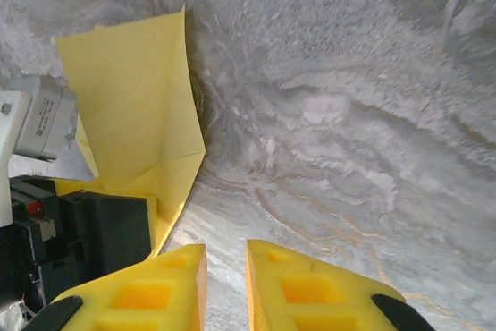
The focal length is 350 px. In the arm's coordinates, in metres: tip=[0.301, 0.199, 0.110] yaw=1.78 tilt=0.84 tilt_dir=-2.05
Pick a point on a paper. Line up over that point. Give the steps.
Paper: at (125, 70)
Spot straight below the gripper: (357, 206)
Offset right in the image ≈ -0.144 m
Offset up in the image ≈ 0.084 m
Image right, in the arm's axes = (cos(yaw), sin(yaw)) = (cos(1.78), sin(1.78)) = (-0.208, 0.978)
Image up, in the arm's axes = (-sin(yaw), cos(yaw)) = (-0.978, -0.208)
Move = offset right · image right + offset up · image up = -0.144 · (-0.208, 0.978) + 0.084 · (-0.978, -0.208) = (-0.052, -0.158) m
New position = tip + move = (0.301, 0.199) + (-0.052, -0.158) = (0.249, 0.041) m
Length of the move = √((-0.052)² + (-0.158)²) = 0.166 m
Lined up before the move (within 0.02 m)? 0.166 ≥ 0.02, so no
